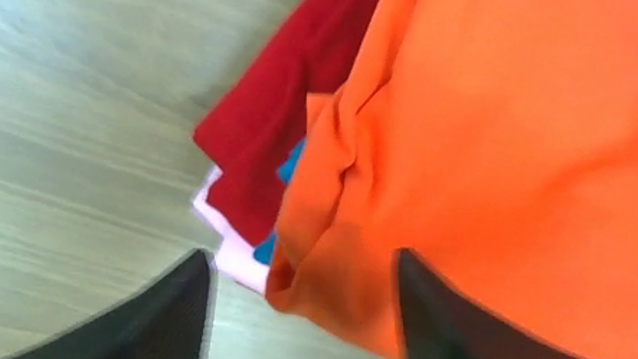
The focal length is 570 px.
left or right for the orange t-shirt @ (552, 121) right
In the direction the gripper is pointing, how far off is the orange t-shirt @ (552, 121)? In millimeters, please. 58 mm
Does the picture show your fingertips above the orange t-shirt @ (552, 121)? no
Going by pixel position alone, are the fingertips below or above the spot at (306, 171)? below
